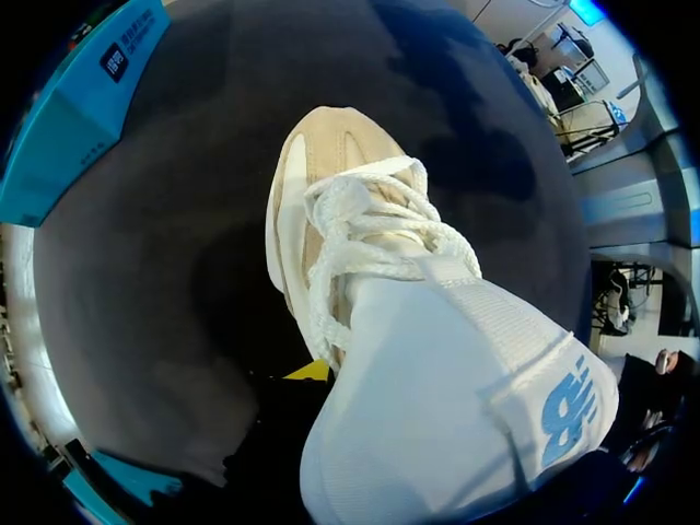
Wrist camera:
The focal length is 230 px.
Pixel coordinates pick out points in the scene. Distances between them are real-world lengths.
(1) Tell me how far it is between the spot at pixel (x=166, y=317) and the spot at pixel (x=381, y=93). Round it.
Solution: Around 28 centimeters, point to point.
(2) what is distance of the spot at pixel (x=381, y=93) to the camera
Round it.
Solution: Close to 18 centimeters.
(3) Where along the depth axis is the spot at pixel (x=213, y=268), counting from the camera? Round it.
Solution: Roughly 15 centimeters from the viewpoint.
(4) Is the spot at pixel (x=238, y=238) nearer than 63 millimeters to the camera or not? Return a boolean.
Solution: false
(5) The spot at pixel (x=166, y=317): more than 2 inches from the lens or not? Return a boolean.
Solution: true
